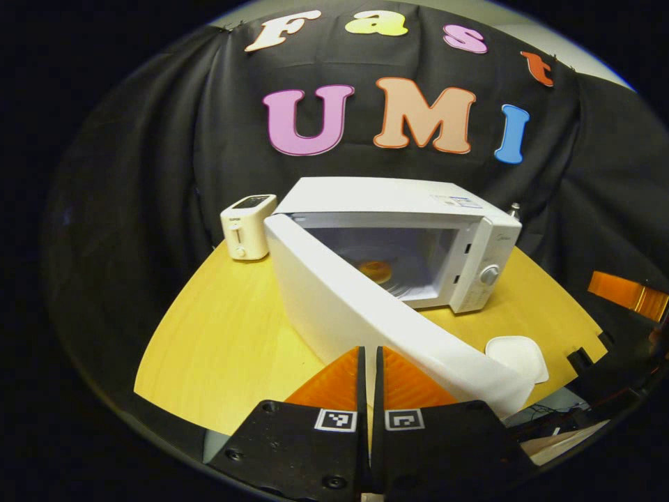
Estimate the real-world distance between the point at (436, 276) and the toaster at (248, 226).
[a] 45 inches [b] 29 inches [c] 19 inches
[c] 19 inches
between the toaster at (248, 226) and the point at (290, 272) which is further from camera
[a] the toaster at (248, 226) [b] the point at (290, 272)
[a] the toaster at (248, 226)
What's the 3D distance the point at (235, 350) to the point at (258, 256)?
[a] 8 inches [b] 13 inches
[b] 13 inches
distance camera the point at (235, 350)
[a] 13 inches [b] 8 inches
[a] 13 inches
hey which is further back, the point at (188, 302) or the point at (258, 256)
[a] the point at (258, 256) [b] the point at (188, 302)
[a] the point at (258, 256)
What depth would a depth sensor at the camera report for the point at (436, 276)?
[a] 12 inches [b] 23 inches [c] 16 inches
[c] 16 inches
